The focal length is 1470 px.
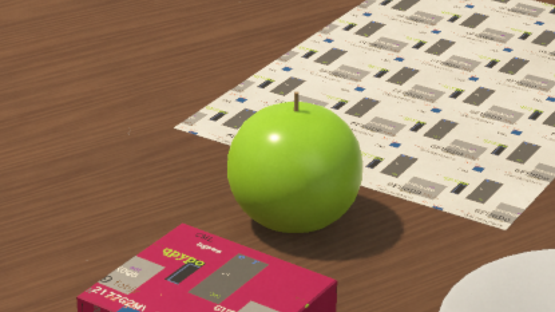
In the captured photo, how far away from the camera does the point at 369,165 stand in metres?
0.818

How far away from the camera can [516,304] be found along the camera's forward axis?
68.3 centimetres

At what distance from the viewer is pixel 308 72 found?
3.027 feet

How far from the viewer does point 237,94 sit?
2.935 ft

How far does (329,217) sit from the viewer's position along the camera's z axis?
73.3 centimetres

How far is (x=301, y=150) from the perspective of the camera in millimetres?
717

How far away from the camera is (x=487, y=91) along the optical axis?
0.902m
